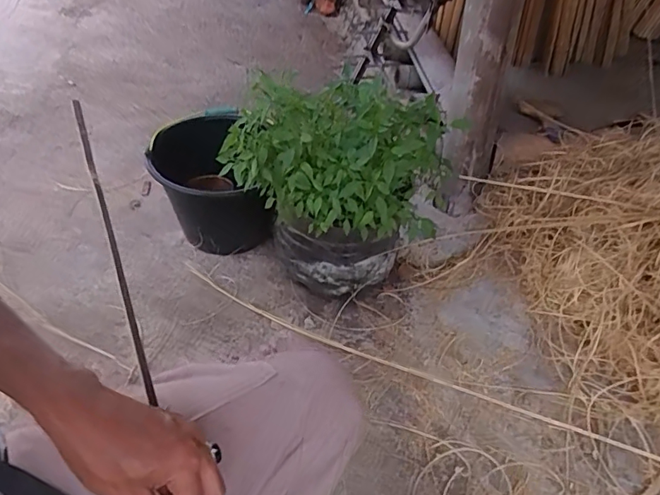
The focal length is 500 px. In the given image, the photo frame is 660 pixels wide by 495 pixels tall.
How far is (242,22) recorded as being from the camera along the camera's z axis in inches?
75.63

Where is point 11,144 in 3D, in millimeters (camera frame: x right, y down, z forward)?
(-805, -261, 1257)

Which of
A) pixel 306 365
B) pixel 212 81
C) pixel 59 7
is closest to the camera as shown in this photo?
pixel 306 365

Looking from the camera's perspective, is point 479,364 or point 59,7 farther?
point 59,7

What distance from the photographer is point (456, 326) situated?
0.912 metres

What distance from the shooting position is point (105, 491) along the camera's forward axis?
345 millimetres

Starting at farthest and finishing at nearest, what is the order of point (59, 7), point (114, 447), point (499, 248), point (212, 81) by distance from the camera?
1. point (59, 7)
2. point (212, 81)
3. point (499, 248)
4. point (114, 447)

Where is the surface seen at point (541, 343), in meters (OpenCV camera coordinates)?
(0.357, 0.163, 0.839)

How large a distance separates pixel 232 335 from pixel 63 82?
3.576 ft

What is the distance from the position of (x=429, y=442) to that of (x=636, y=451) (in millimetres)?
289

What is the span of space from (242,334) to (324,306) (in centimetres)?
16.3

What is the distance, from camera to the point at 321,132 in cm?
79.2

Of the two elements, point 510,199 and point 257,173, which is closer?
point 257,173

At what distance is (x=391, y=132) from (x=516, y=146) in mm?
397

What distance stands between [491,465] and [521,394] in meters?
0.132

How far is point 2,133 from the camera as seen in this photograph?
1.286m

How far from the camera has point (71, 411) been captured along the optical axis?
342 millimetres

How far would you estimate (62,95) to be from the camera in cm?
143.6

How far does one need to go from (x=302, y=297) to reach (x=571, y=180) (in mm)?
543

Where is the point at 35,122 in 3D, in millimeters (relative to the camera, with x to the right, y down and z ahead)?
(-784, -332, 1322)

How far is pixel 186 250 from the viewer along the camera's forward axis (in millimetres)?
1031

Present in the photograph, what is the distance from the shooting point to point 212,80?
160.4 cm

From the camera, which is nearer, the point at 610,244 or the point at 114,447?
the point at 114,447
